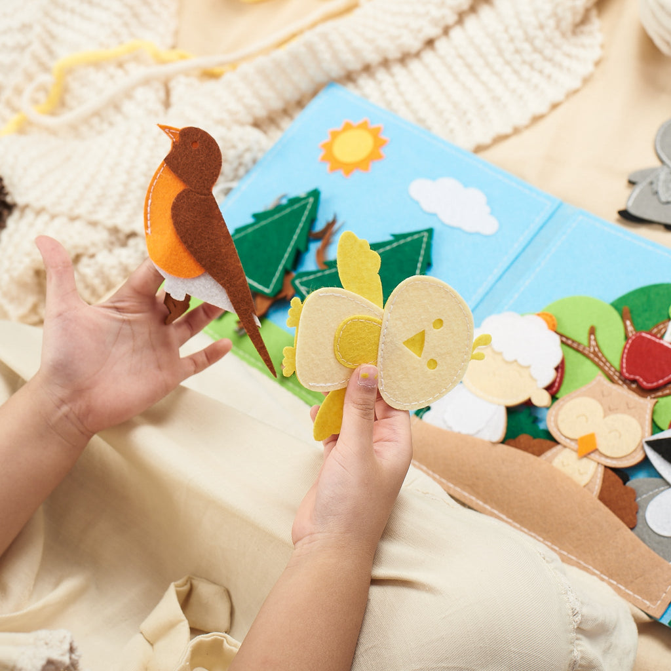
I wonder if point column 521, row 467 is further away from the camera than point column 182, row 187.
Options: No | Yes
Yes
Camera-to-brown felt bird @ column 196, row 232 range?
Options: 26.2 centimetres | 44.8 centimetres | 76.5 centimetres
44.8 centimetres
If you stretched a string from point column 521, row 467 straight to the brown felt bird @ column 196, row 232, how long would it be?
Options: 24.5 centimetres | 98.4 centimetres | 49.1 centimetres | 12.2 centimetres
24.5 centimetres
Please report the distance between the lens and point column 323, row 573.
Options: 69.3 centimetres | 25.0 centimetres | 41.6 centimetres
41.6 centimetres
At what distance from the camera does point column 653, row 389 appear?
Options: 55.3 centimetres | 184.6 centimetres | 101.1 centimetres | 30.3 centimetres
55.3 centimetres
